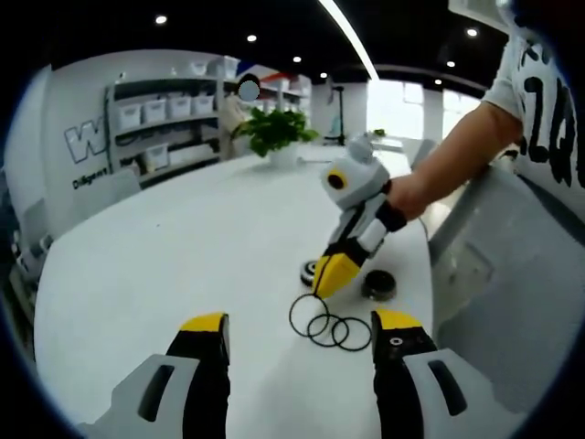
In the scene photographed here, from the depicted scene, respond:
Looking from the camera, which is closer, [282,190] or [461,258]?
[461,258]

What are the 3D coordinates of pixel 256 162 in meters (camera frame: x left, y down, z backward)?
(0.251, -0.382, -1.132)

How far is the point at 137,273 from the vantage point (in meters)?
0.25

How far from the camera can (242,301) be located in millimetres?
223

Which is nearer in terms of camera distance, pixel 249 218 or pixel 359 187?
pixel 359 187

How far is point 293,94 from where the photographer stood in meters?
3.40

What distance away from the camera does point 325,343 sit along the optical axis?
0.17 m

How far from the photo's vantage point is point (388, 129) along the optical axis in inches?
158.01

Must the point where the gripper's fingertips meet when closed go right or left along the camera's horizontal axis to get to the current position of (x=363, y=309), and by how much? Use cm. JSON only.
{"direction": "right", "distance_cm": 7.5}

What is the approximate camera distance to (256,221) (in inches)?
16.28

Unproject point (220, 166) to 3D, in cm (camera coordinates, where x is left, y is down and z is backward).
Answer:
(47.1, -35.6, -109.5)

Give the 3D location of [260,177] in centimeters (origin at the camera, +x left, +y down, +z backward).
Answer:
(14.7, -19.0, -76.4)

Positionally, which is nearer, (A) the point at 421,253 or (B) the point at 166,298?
(B) the point at 166,298

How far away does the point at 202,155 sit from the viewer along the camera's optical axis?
2.32 m

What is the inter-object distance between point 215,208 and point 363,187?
405 millimetres

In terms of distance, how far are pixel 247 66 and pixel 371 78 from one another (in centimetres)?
311.7

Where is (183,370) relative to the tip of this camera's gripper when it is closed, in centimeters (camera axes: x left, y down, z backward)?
(4.6, -0.4, 6.8)

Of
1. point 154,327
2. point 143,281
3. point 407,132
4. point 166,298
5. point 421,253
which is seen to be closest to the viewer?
point 154,327

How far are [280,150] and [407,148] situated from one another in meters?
4.45

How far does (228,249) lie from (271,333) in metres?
0.18

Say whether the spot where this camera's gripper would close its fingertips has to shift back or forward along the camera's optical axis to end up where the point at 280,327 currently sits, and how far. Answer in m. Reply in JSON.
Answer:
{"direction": "forward", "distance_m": 0.074}

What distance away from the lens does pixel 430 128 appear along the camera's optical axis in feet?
11.57

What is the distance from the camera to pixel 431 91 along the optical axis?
10.153 ft

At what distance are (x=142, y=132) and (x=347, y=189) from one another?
2.58m

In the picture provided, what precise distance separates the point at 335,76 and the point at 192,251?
563.0 cm

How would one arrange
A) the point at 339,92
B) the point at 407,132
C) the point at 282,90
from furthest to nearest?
the point at 407,132 → the point at 282,90 → the point at 339,92

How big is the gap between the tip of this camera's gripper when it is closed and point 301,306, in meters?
0.11
